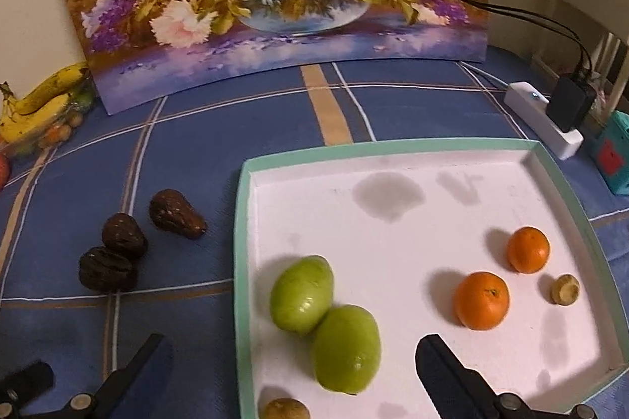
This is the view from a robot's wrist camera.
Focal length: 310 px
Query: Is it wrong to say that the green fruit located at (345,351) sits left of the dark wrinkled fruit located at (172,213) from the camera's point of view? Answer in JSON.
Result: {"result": "yes"}
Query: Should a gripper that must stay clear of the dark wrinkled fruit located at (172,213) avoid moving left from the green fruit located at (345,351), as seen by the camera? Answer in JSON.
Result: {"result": "yes"}
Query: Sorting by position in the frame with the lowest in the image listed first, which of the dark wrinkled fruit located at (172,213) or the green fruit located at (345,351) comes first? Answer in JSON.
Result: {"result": "the green fruit"}
